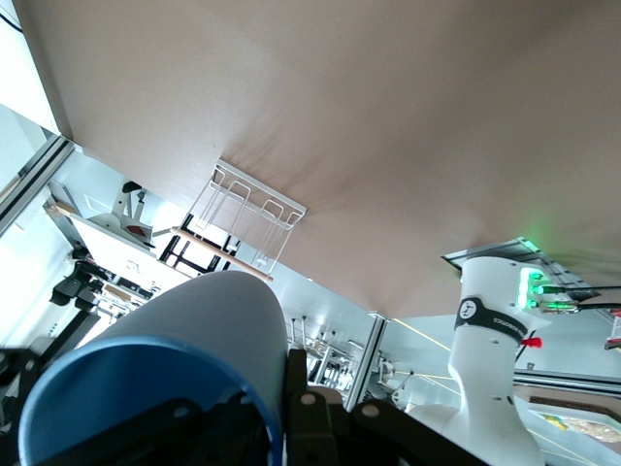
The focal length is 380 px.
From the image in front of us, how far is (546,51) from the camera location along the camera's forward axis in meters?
0.381

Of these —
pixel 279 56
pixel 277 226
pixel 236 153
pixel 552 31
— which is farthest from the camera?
pixel 277 226

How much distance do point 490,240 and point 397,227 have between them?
183 mm

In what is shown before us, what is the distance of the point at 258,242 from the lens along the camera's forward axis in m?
1.152

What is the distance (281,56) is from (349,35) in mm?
111

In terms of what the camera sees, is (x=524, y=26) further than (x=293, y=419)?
Yes

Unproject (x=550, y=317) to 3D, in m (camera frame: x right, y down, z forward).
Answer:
(0.468, 0.164, 0.733)

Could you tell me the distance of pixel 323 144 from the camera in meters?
0.650

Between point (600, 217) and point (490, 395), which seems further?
point (490, 395)

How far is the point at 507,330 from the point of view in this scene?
0.663 metres

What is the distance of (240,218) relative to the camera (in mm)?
1057

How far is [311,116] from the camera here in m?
0.602

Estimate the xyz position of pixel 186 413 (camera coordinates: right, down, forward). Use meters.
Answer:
(-0.037, 0.052, 0.109)

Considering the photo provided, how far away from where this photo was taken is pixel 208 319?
0.411 feet

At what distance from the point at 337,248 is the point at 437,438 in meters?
0.908

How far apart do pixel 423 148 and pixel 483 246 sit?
28.0 cm

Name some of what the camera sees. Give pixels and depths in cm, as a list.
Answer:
- cup (164,379): 17.5 cm

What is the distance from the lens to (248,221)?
3.440ft
